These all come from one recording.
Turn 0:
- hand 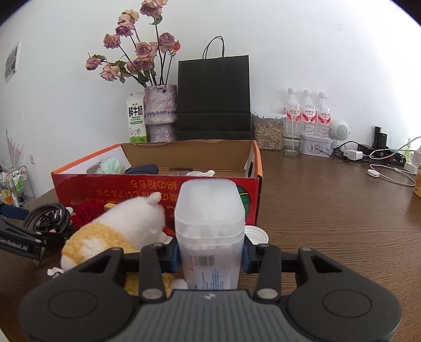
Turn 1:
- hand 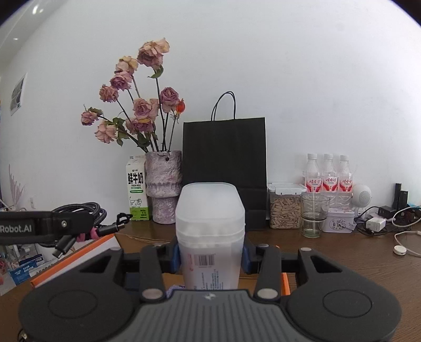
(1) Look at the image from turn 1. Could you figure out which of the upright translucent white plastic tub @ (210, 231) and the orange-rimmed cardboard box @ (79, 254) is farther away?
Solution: Of the upright translucent white plastic tub @ (210, 231) and the orange-rimmed cardboard box @ (79, 254), the more distant from the viewpoint is the orange-rimmed cardboard box.
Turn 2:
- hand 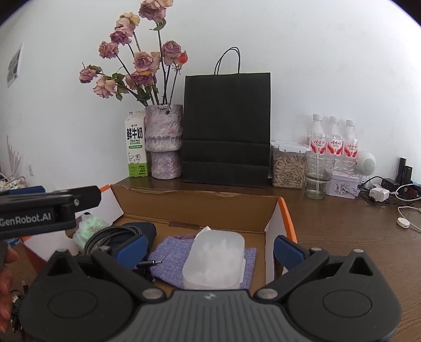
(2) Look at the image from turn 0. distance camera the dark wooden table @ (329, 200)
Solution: The dark wooden table @ (329, 200) appears at a camera distance of 29.3 centimetres.
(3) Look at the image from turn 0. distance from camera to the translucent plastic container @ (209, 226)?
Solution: The translucent plastic container @ (209, 226) is at a depth of 9.5 centimetres.
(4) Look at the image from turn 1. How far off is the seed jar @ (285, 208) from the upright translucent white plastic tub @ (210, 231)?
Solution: From the upright translucent white plastic tub @ (210, 231) to the seed jar @ (285, 208) it is 49.7 centimetres.
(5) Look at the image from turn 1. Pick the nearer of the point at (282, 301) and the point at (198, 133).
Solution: Comparing the point at (282, 301) with the point at (198, 133), the nearer to the camera is the point at (282, 301).
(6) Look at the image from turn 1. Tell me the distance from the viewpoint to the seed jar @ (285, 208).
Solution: The picture puts the seed jar @ (285, 208) at a depth of 54.1 centimetres.
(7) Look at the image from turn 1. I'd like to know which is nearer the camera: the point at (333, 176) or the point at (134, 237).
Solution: Weighing the point at (333, 176) against the point at (134, 237) for camera distance, the nearer is the point at (134, 237).
